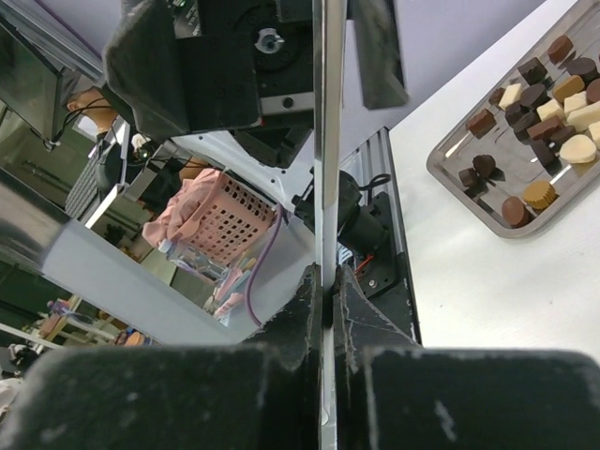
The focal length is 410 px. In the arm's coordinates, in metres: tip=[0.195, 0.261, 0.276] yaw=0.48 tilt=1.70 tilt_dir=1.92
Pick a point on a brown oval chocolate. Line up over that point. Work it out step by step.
Brown oval chocolate: pixel (599, 91)
Where the gripper would land: below the image
Gap right in the image ≈ 0.162 m
Gap up in the image ≈ 0.323 m
Image right, in the arm's axes = (cos(yaw), sin(yaw)) = (cos(0.48), sin(0.48)) = (0.887, 0.462)
Image up, in the arm's axes = (-sin(yaw), cos(yaw)) = (-0.462, 0.887)
Move = gap right × image right + gap up × image up = 0.162 × (0.887, 0.462) + 0.323 × (-0.462, 0.887) = (-0.006, 0.361) m
New position = tip + move = (0.195, 0.261) + (-0.006, 0.361) = (0.189, 0.622) m
Distance to move = √((-0.006)² + 0.361²) = 0.361 m
Lined up before moving (within 0.02 m)? 0.361 ≥ 0.02, so no
